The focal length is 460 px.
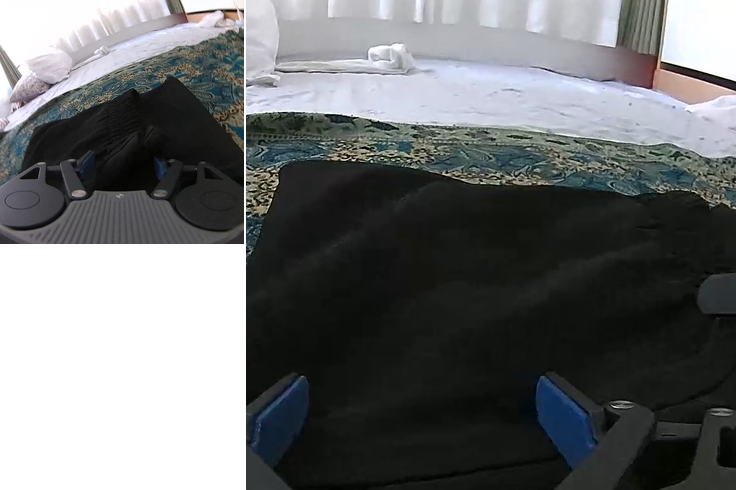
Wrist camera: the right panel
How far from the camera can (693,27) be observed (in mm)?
1435

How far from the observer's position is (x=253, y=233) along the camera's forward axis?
257mm

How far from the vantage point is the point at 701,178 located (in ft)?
1.88

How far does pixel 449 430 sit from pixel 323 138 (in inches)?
15.71

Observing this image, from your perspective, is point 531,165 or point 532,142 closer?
point 531,165

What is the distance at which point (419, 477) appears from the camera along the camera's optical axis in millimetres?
129

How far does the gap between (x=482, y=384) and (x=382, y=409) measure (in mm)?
39

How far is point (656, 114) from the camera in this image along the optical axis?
1012mm

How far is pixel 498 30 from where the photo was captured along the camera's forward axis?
159.2 centimetres

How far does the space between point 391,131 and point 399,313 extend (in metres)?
0.36

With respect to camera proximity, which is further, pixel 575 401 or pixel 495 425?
pixel 495 425

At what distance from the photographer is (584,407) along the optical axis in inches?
4.25

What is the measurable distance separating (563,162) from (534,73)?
111.6cm

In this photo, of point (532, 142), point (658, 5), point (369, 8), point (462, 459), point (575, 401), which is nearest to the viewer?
point (575, 401)

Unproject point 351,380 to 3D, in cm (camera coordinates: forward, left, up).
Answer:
(15.9, 5.1, -5.0)

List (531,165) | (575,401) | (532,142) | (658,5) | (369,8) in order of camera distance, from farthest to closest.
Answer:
(658,5), (369,8), (532,142), (531,165), (575,401)

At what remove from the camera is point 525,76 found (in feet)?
4.50

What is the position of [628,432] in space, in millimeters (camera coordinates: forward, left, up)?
(87, -29, -38)

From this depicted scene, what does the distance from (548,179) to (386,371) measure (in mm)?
309

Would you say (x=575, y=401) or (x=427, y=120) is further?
(x=427, y=120)

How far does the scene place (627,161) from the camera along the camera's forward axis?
0.57 meters

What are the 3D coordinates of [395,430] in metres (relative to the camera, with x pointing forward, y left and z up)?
(0.143, 0.031, -0.062)

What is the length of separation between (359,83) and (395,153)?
55.0cm
